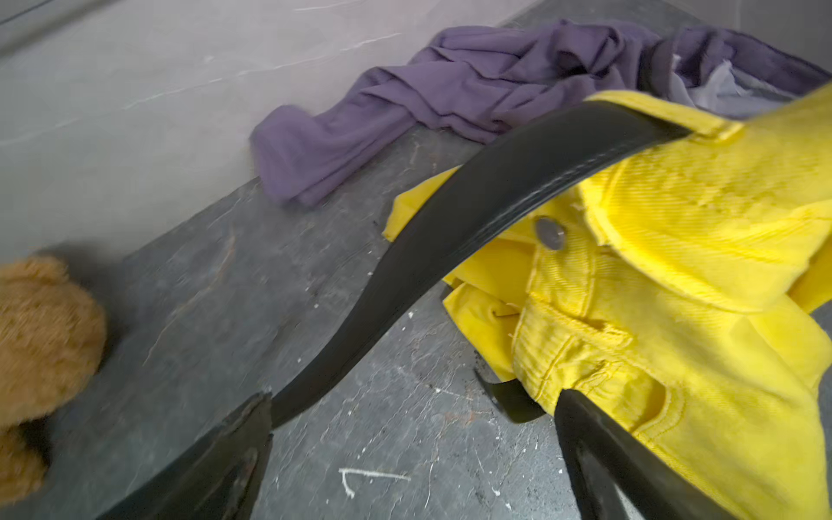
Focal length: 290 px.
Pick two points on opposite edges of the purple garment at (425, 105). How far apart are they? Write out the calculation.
True size ~ 63.0 cm
Endpoints: (251, 145), (743, 35)
Size in pixels = sqrt((743 - 251)**2 + (145 - 35)**2) = 504 px
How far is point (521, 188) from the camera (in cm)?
9.6
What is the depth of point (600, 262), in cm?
13.3
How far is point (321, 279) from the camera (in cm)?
35.8
